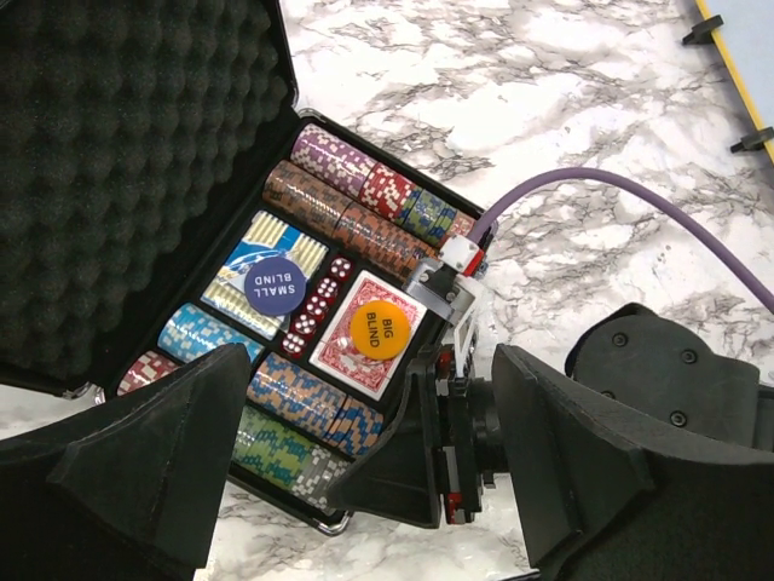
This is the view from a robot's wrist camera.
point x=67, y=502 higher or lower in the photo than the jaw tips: Lower
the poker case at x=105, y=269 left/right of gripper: Left
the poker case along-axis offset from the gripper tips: 0.133 m
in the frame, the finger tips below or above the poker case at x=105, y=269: Below
